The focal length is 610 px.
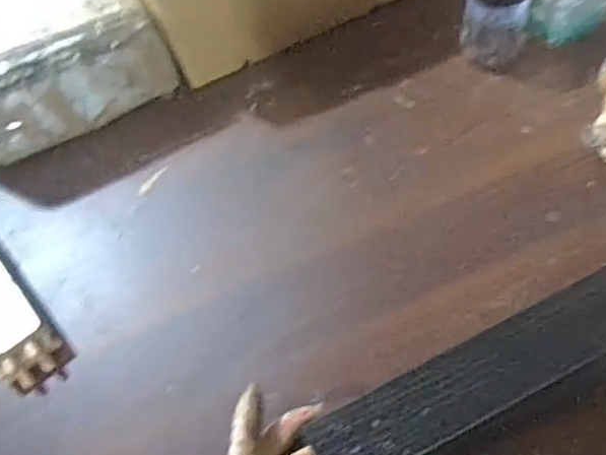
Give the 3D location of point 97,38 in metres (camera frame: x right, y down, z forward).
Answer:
(-0.174, -0.162, 0.571)

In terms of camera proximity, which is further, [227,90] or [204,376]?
[227,90]

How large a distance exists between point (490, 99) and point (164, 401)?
418 millimetres

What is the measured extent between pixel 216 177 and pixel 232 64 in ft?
0.426

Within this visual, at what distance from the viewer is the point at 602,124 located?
513mm

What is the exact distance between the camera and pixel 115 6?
588 millimetres

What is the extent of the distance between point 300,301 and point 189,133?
0.213m

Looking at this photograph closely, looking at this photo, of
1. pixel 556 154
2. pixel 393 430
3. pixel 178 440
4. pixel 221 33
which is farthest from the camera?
pixel 221 33

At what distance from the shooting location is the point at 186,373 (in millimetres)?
517

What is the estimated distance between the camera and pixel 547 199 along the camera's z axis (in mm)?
554

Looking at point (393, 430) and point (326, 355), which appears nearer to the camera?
point (393, 430)

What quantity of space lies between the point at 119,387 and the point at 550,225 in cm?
40.1

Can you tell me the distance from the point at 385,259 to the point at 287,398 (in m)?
0.149

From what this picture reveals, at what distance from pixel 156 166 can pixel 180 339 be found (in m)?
0.175

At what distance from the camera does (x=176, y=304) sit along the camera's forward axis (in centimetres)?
55.2

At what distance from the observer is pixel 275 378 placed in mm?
501

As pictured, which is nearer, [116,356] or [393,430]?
[393,430]

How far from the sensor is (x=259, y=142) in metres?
0.617

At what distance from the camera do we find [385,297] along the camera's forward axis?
0.524 meters

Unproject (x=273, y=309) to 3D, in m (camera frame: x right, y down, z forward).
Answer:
(-0.023, 0.072, 0.533)

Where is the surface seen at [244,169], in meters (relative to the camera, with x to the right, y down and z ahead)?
(-0.053, -0.054, 0.602)

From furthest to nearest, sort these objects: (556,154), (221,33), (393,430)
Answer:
(221,33)
(556,154)
(393,430)

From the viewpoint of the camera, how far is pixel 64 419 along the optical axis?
20.15 inches
